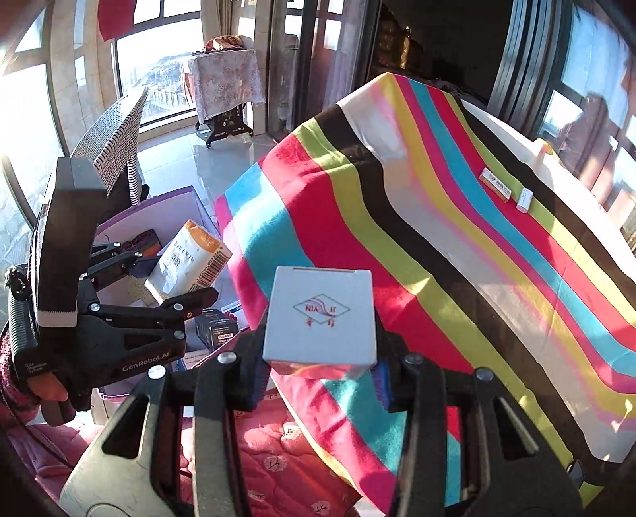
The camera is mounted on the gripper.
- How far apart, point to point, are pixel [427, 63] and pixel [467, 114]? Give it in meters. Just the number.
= 3.452
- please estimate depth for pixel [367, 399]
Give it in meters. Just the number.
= 0.171
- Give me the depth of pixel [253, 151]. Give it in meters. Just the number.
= 1.598
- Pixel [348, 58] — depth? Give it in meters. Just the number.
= 0.902
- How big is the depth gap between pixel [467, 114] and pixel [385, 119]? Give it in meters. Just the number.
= 0.111
